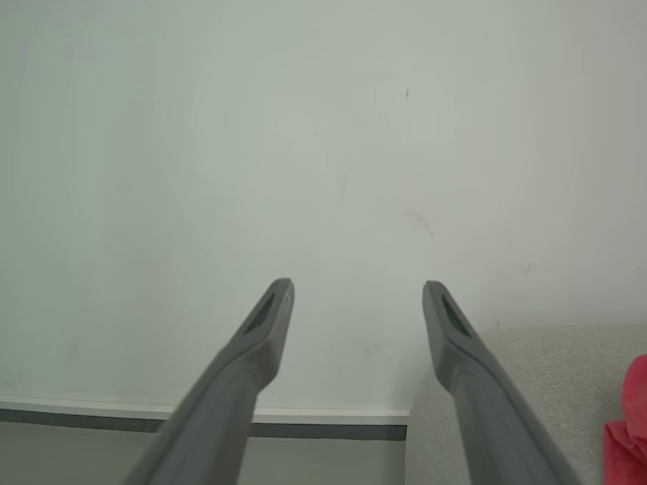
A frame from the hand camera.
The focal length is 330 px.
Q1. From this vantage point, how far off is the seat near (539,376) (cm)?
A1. 26.6 cm

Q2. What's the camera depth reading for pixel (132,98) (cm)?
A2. 46.5 cm

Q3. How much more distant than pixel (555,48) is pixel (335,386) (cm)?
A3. 22.0 cm

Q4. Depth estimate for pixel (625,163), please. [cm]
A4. 38.6 cm

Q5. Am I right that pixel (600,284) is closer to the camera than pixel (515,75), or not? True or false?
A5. false

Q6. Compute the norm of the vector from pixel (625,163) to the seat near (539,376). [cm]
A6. 32.5 cm

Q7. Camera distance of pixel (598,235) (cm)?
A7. 42.2 cm

